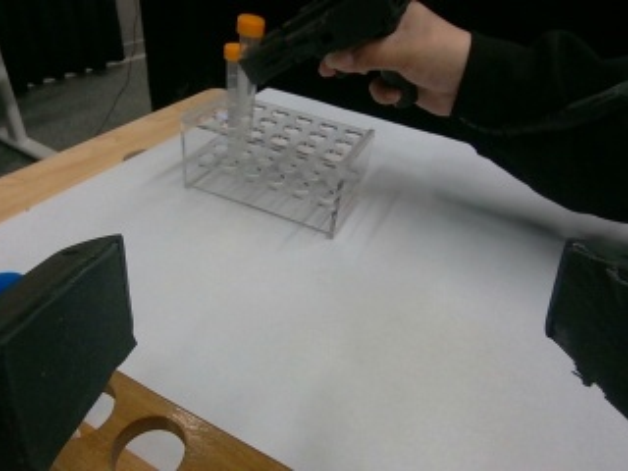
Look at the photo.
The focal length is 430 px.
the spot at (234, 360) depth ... 262mm.
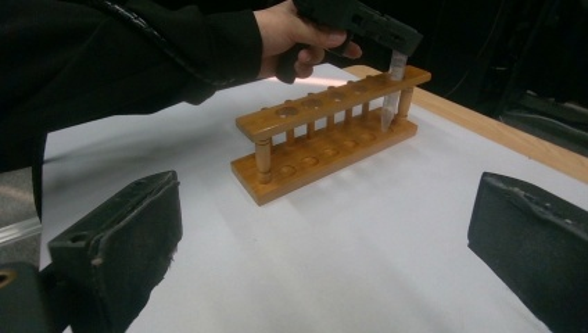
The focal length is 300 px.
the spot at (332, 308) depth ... 222mm.
